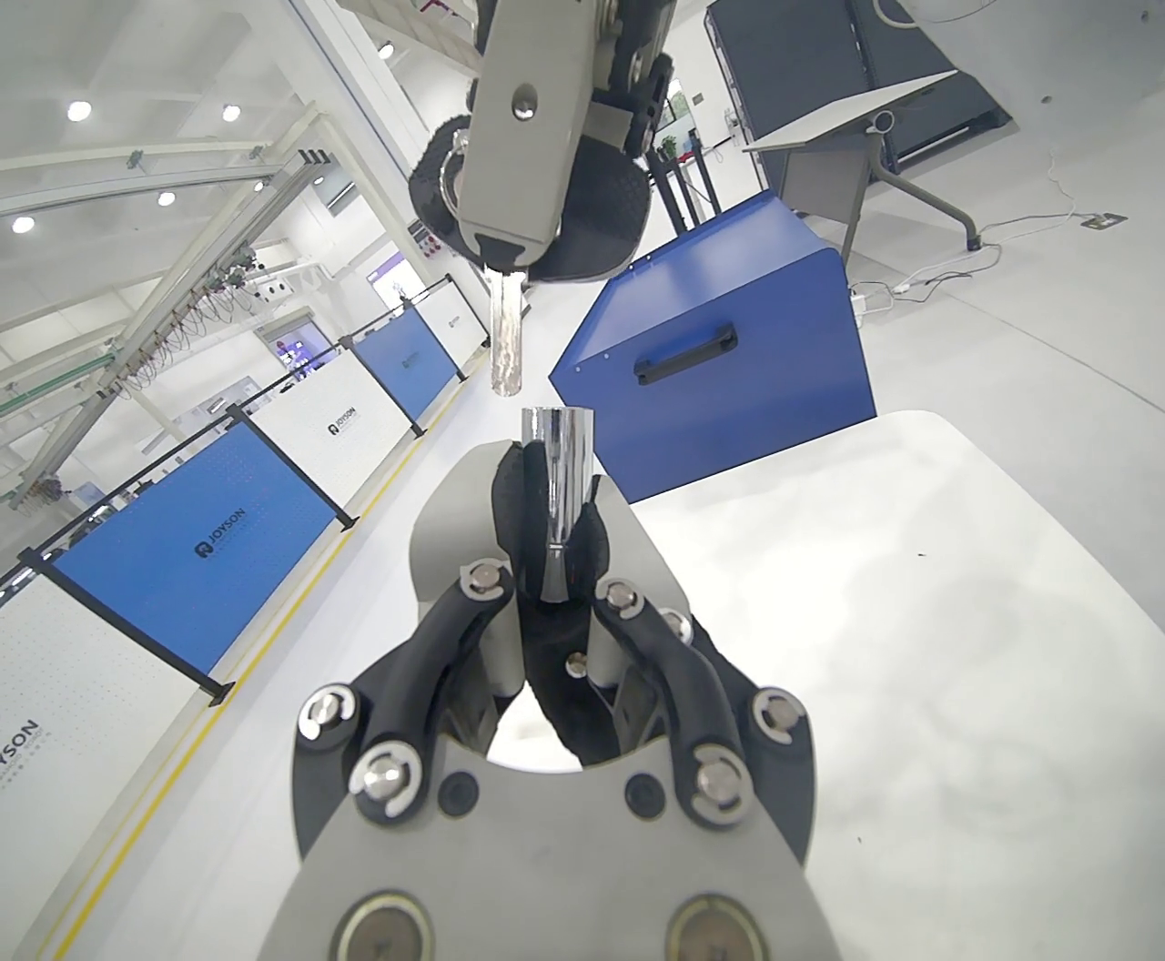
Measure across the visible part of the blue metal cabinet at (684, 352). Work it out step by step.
Actual size ≈ 40.4 cm
Edges: (562, 397), (848, 294)
Size in pixels = sqrt((848 - 562)^2 + (397 - 294)^2) = 304 px
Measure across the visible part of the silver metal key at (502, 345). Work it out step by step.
Actual size ≈ 2.9 cm
Edges: (501, 396), (505, 275)
Size in pixels = sqrt((505 - 501)^2 + (396 - 275)^2) = 121 px
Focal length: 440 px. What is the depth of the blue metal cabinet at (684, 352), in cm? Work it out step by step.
Distance from the camera = focal length * actual size / size in pixels = 440 * 40.4 / 304 = 58.5 cm
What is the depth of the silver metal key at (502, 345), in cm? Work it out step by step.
Distance from the camera = focal length * actual size / size in pixels = 440 * 2.9 / 121 = 10.5 cm
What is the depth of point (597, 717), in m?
0.10
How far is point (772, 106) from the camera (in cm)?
313.3
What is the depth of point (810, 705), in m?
0.34
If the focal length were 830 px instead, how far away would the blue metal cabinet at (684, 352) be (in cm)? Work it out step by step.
Distance from the camera = focal length * actual size / size in pixels = 830 * 40.4 / 304 = 110.3 cm
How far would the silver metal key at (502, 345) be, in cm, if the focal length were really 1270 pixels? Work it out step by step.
Distance from the camera = focal length * actual size / size in pixels = 1270 * 2.9 / 121 = 30.4 cm
